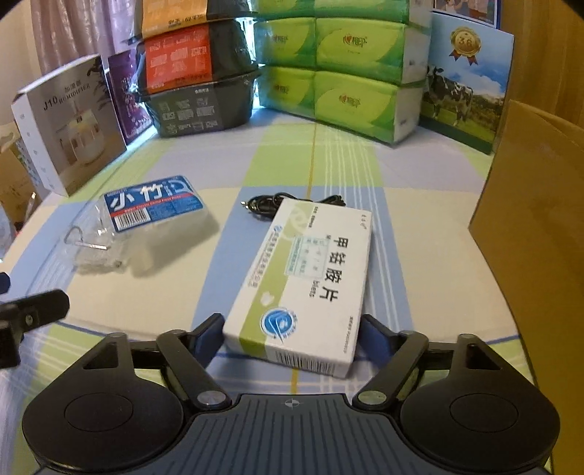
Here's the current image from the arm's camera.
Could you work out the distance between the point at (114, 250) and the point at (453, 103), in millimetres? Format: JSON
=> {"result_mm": 470}
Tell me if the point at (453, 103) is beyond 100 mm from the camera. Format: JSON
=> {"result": true}
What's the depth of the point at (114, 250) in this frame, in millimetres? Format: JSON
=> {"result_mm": 209}
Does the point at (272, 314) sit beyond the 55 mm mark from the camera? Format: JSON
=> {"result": true}
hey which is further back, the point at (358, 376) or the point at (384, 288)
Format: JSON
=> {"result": "point at (384, 288)"}
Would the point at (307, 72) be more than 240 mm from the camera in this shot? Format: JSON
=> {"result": true}
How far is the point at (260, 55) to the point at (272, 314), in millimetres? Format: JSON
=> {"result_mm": 435}
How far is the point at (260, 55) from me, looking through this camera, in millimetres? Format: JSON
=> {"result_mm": 390}
